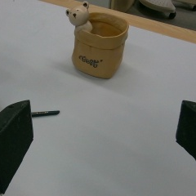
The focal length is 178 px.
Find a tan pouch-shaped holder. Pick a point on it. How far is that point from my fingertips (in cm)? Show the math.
Where the fingertips would meet: at (102, 108), depth ≈ 11.2 cm
Tan pouch-shaped holder: at (100, 44), depth ≈ 23.9 cm
Ahead = object depth - fingertip depth = 23.9 - 11.2 = 12.7 cm
Right of the fingertips ≈ 0.8 cm
Down from the fingertips ≈ -7.8 cm
Total distance = √(ahead² + right² + down²) = √(12.7² + 0.8² + (-7.8)²) = 14.9 cm
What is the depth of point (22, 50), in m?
0.338
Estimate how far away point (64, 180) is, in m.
0.188
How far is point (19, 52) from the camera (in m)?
0.333
